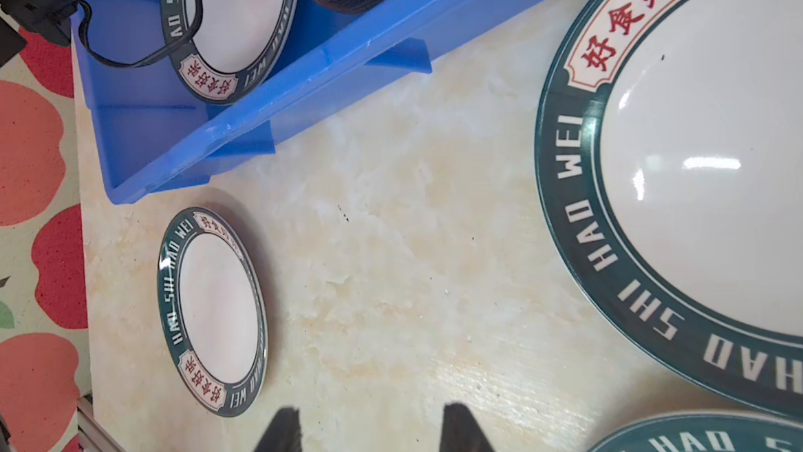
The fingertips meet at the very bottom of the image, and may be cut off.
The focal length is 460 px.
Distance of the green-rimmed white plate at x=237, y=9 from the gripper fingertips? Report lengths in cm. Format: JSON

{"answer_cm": 34}

